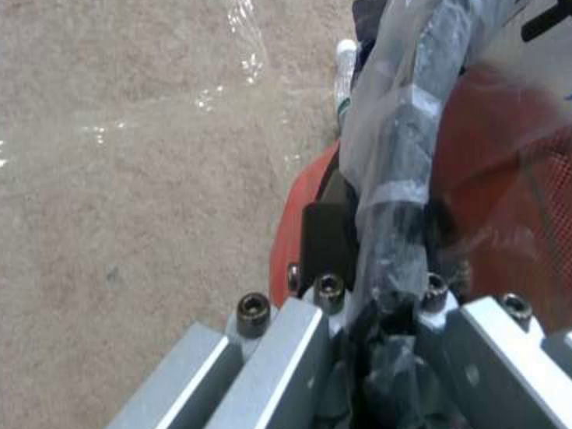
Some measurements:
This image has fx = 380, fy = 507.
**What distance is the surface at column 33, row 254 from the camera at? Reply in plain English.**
From the viewpoint of this photo, the surface at column 33, row 254 is 39.9 cm away.

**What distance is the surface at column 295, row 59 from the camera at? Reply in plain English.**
From the viewpoint of this photo, the surface at column 295, row 59 is 58.0 cm away.

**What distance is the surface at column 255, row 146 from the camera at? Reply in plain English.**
From the viewpoint of this photo, the surface at column 255, row 146 is 51.6 cm away.

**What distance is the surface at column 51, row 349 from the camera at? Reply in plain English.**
From the viewpoint of this photo, the surface at column 51, row 349 is 38.5 cm away.

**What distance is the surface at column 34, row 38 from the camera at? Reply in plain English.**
From the viewpoint of this photo, the surface at column 34, row 38 is 45.5 cm away.

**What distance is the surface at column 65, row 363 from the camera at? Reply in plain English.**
From the viewpoint of this photo, the surface at column 65, row 363 is 38.5 cm away.

